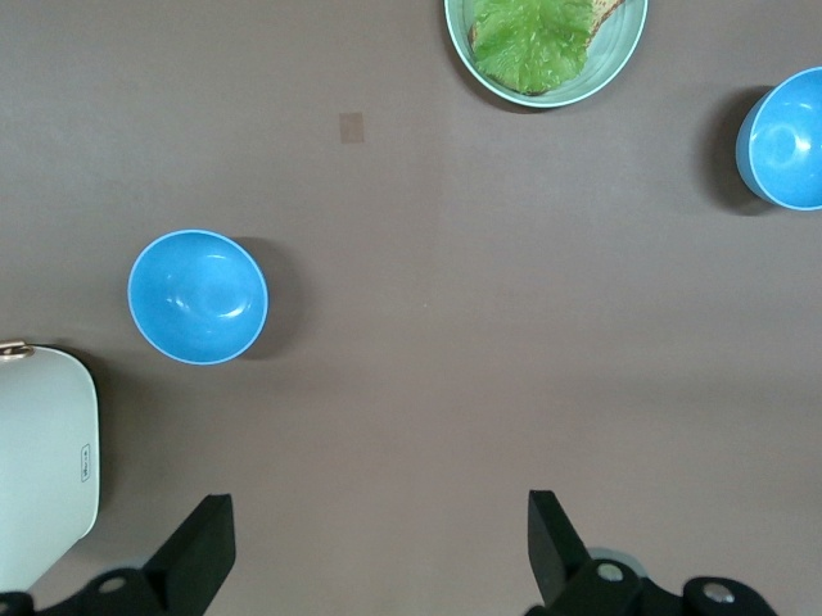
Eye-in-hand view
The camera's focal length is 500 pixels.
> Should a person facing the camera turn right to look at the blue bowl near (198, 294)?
yes
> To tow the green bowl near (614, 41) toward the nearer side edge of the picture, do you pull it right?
yes
